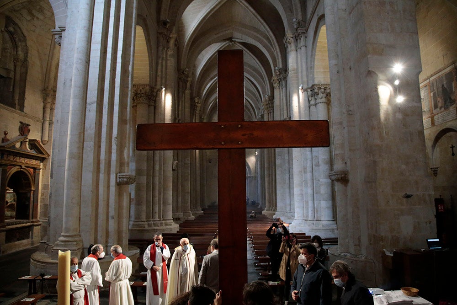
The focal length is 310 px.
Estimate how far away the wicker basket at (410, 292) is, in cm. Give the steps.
Endpoints: (400, 289), (418, 292)
Real span: about 21.7 cm
Span in pixels = sqrt((418 - 400)^2 + (292 - 289)^2) = 18 px
Depth = focal length * real span / span in pixels = 310 * 21.7 / 18 = 373.7 cm
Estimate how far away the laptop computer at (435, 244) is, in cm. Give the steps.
Endpoints: (426, 243), (441, 243)
Real span: about 26.4 cm
Span in pixels = 441 - 426 = 15 px
Depth = focal length * real span / span in pixels = 310 * 26.4 / 15 = 545.6 cm
